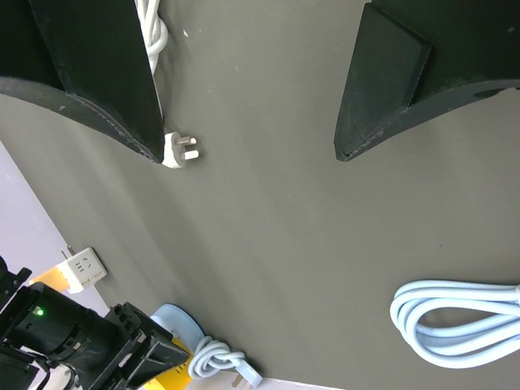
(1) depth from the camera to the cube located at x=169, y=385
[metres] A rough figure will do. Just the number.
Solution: 0.44
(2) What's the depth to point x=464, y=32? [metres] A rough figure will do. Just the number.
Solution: 0.06
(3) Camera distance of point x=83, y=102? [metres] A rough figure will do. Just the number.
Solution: 0.08
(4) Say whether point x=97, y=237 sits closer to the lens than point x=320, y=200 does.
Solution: no
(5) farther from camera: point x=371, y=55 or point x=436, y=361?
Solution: point x=436, y=361
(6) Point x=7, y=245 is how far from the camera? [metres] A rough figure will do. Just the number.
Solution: 0.60
